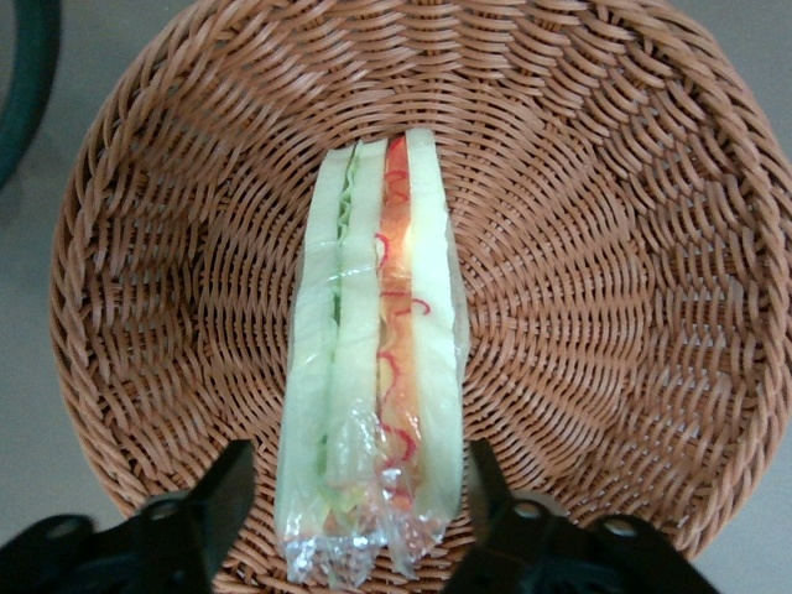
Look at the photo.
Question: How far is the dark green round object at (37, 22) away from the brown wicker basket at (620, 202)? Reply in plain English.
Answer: They're about 27.7 cm apart.

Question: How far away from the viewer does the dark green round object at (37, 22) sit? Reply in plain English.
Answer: Roughly 21.9 cm.

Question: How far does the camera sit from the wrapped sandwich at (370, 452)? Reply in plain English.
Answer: About 12.3 cm from the camera.

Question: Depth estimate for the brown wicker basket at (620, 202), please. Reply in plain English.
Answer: 21.8 cm.

